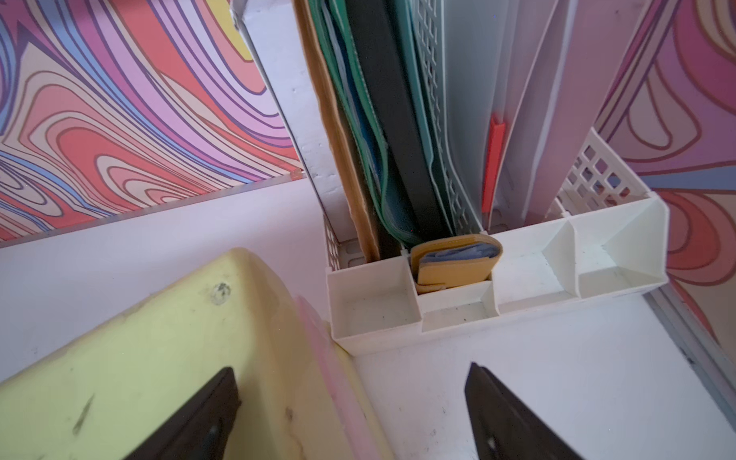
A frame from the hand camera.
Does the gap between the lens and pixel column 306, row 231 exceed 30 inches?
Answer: no
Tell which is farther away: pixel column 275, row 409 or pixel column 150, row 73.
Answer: pixel column 150, row 73
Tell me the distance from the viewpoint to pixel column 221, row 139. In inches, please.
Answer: approximately 17.0 inches
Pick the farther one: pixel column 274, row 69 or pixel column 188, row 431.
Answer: pixel column 274, row 69
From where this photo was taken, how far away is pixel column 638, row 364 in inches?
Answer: approximately 11.0 inches
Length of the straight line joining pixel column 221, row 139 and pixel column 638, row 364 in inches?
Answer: approximately 23.3 inches
